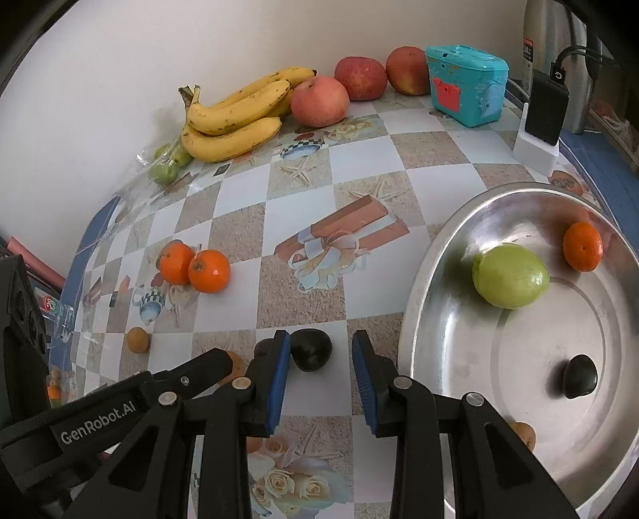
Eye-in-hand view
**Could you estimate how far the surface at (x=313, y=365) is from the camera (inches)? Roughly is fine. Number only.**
5

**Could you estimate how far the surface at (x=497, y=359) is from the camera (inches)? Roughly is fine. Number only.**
4

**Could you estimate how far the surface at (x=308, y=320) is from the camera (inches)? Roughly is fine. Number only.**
6

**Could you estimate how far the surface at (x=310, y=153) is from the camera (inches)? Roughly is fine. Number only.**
10

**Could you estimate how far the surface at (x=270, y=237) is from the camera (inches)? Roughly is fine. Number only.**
8

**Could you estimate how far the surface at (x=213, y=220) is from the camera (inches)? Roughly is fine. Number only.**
10

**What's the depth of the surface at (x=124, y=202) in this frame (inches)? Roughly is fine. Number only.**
16

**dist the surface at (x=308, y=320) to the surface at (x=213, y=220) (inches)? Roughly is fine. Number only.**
6

